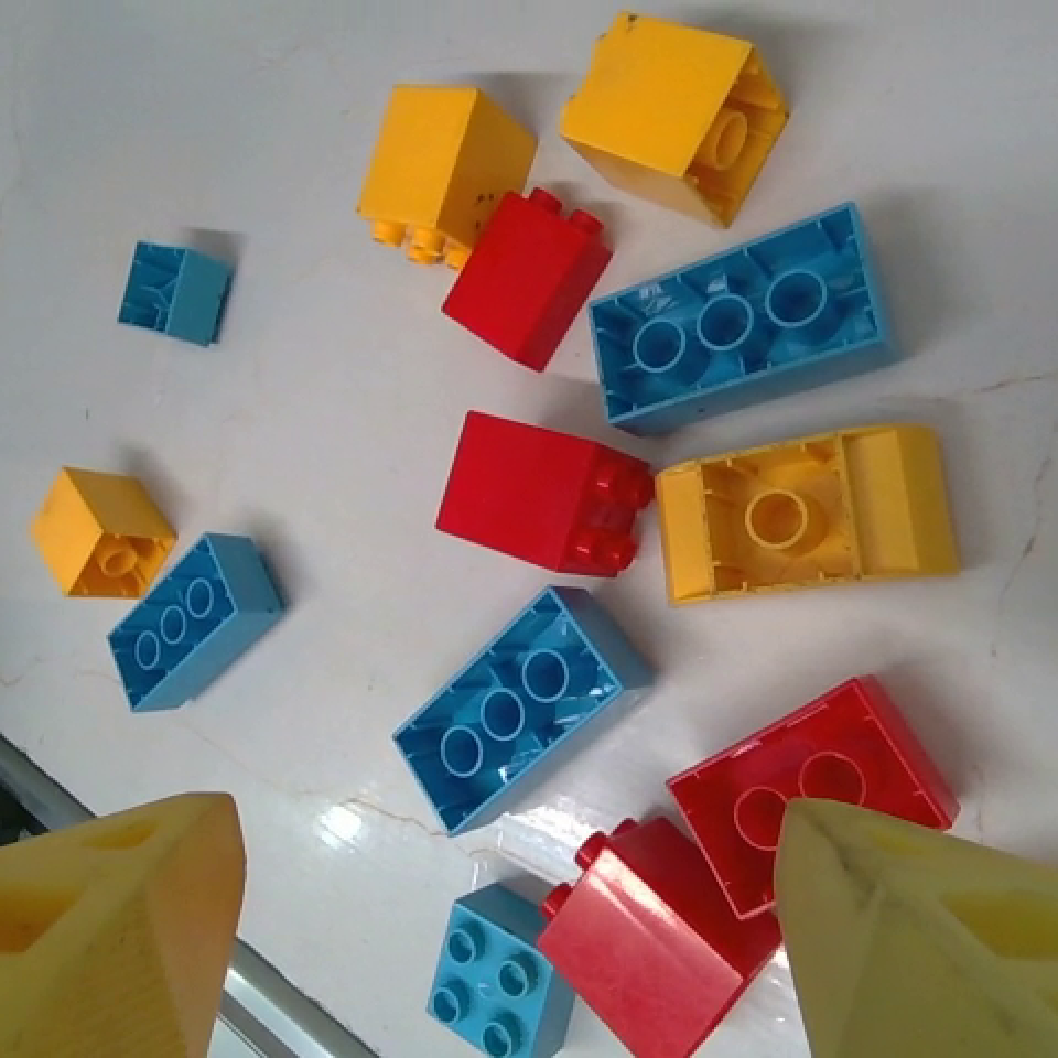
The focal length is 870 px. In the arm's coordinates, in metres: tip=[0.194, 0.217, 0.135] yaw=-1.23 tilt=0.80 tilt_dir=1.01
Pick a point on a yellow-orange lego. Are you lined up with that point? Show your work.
Yellow-orange lego: at (827, 508)
Where the gripper would land if lowered straight down: (775, 746)
Error right in the picture ≈ 0.012 m
Error up in the picture ≈ 0.051 m
Picture right, in the arm's axes = (cos(yaw), sin(yaw)) = (cos(-1.23), sin(-1.23)) = (0.334, -0.942)
Picture up, in the arm's axes = (-sin(yaw), cos(yaw)) = (0.942, 0.334)
Move = error right × picture right + error up × picture up = 0.012 × (0.334, -0.942) + 0.051 × (0.942, 0.334) = (0.052, 0.006) m
New position = tip + move = (0.194, 0.217) + (0.052, 0.006) = (0.246, 0.223) m
Length of the move = √(0.052² + 0.006²) = 0.052 m
Lined up (within 0.02 m)? 0.052 ≥ 0.02, so no
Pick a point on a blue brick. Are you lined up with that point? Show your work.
Blue brick: at (774, 318)
Where the gripper would land if lowered straight down: (775, 746)
Error right in the picture ≈ 0.004 m
Error up in the picture ≈ 0.092 m
Picture right, in the arm's axes = (cos(yaw), sin(yaw)) = (cos(-1.23), sin(-1.23)) = (0.334, -0.942)
Picture up, in the arm's axes = (-sin(yaw), cos(yaw)) = (0.942, 0.334)
Move = error right × picture right + error up × picture up = 0.004 × (0.334, -0.942) + 0.092 × (0.942, 0.334) = (0.088, 0.027) m
New position = tip + move = (0.194, 0.217) + (0.088, 0.027) = (0.282, 0.244) m
Length of the move = √(0.088² + 0.027²) = 0.092 m
Lined up (within 0.02 m)? 0.092 ≥ 0.02, so no
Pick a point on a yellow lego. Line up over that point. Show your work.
Yellow lego: at (675, 115)
Where the gripper would land if lowered straight down: (775, 746)
Error right in the picture ≈ -0.013 m
Error up in the picture ≈ 0.140 m
Picture right, in the arm's axes = (cos(yaw), sin(yaw)) = (cos(-1.23), sin(-1.23)) = (0.334, -0.942)
Picture up, in the arm's axes = (-sin(yaw), cos(yaw)) = (0.942, 0.334)
Move = error right × picture right + error up × picture up = -0.013 × (0.334, -0.942) + 0.140 × (0.942, 0.334) = (0.128, 0.059) m
New position = tip + move = (0.194, 0.217) + (0.128, 0.059) = (0.322, 0.276) m
Length of the move = √(0.128² + 0.059²) = 0.141 m
Already lined up (within 0.02 m)? 0.141 ≥ 0.02, so no
